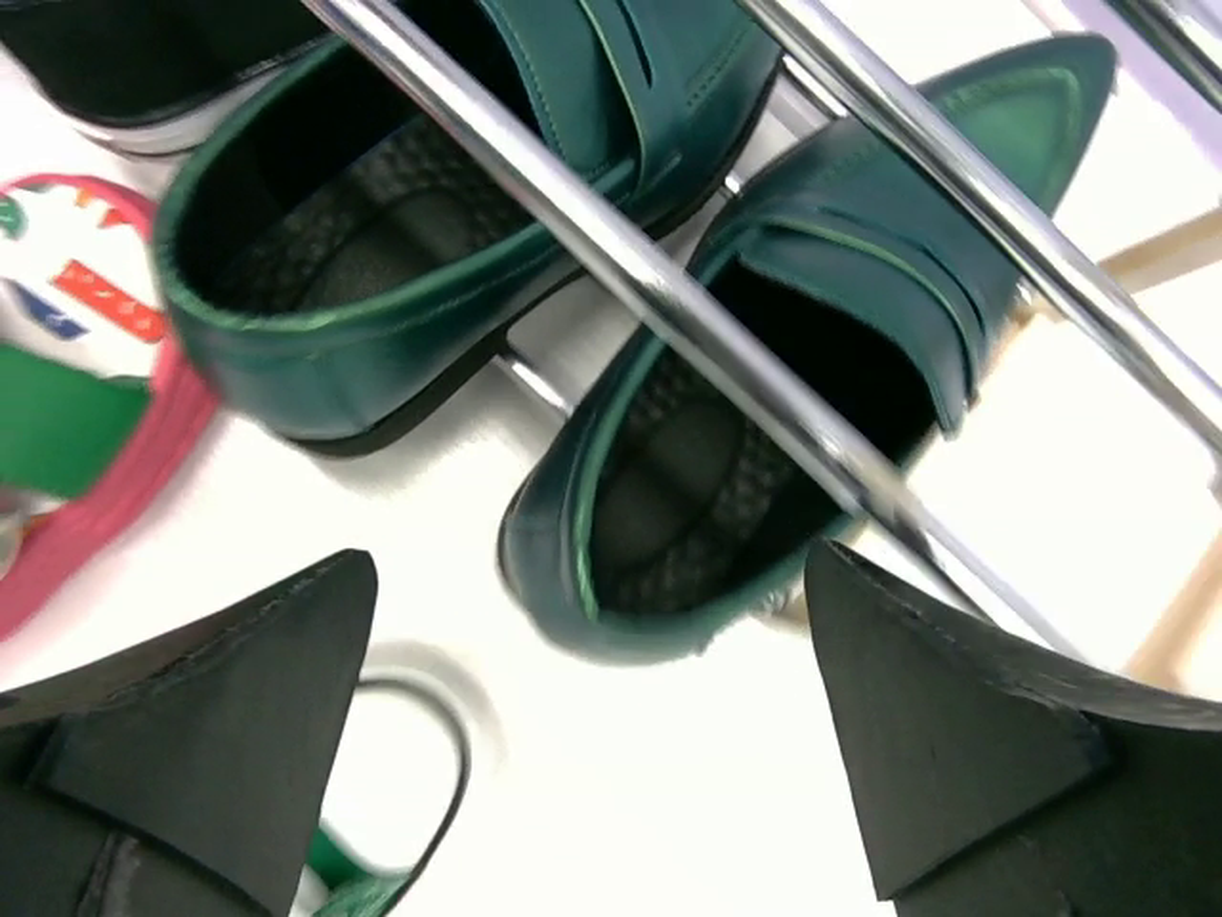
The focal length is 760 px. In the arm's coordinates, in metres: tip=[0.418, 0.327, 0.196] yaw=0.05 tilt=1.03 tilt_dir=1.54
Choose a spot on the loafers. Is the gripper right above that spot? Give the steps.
Loafers: at (860, 268)
Where the gripper would land: (576, 564)
Gap right in the picture ≈ 0.077 m
Gap up in the picture ≈ 0.078 m
Picture right, in the arm's axes = (cos(yaw), sin(yaw)) = (cos(0.05), sin(0.05)) = (0.999, 0.050)
Picture up, in the arm's axes = (-sin(yaw), cos(yaw)) = (-0.050, 0.999)
Move = gap right · picture right + gap up · picture up = 0.077 · (0.999, 0.050) + 0.078 · (-0.050, 0.999) = (0.073, 0.082) m
Goal = tip + move = (0.418, 0.327) + (0.073, 0.082) = (0.491, 0.409) m
Length of the move = √(0.073² + 0.082²) = 0.110 m
Lined up (within 0.02 m)? 0.110 ≥ 0.02, so no
